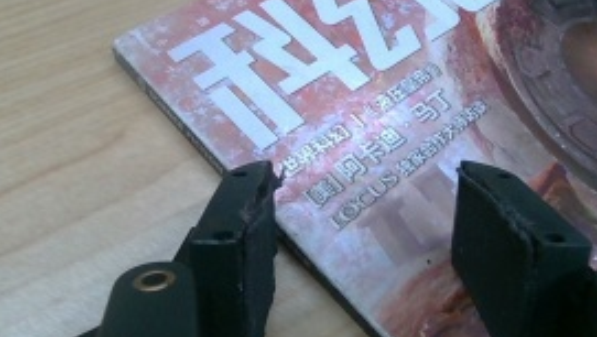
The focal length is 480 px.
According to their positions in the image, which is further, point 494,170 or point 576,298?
point 494,170

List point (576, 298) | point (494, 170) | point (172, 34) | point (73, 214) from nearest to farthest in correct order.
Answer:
1. point (576, 298)
2. point (494, 170)
3. point (73, 214)
4. point (172, 34)

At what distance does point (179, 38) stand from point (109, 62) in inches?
0.81

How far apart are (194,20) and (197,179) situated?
0.052m

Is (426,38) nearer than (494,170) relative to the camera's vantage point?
No

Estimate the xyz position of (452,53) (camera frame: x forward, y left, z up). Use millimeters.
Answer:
(144, -47, 35)

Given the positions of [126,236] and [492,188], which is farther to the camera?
[126,236]

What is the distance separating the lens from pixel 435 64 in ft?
0.463

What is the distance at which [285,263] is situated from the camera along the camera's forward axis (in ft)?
0.358

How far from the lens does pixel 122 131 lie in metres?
0.124

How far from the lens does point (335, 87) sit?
133 millimetres

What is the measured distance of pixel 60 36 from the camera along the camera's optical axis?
139mm

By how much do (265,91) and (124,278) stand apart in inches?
2.93

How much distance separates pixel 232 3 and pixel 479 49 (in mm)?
77

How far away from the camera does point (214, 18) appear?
0.471 feet

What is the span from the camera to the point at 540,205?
0.076m

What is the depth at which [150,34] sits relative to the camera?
140mm

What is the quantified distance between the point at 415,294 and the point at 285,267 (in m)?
0.030

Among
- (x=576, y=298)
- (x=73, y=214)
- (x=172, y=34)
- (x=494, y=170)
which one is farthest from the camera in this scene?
(x=172, y=34)

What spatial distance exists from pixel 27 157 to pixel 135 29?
47 millimetres

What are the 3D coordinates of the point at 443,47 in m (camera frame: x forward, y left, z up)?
(0.145, -0.045, 0.037)

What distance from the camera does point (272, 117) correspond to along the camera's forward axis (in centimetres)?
12.6

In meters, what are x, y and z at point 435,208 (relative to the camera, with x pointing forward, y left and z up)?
(0.110, -0.032, -0.009)
